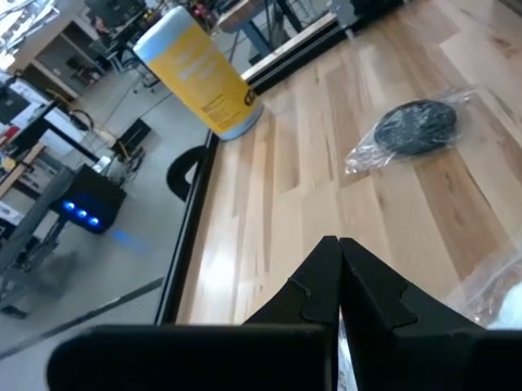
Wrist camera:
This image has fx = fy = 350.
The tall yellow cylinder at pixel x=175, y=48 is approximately 103 millimetres in width.
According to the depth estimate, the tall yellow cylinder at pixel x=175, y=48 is 539 millimetres from the camera.
